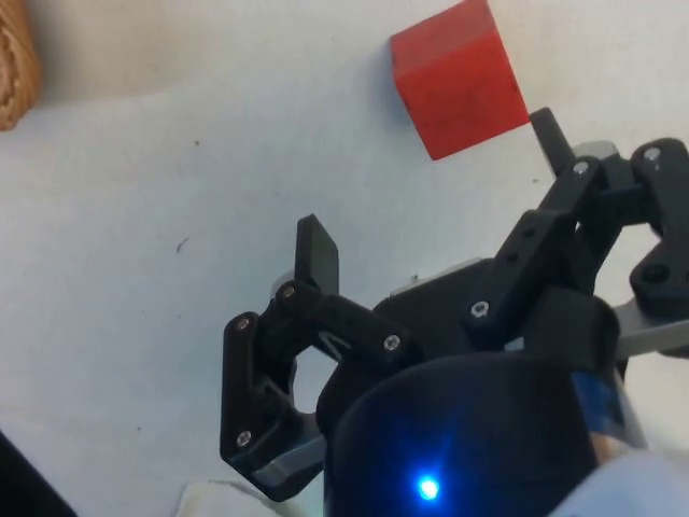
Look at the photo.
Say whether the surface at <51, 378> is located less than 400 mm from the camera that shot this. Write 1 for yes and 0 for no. 0
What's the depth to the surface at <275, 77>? ~351 mm
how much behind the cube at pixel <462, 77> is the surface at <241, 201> ~114 mm
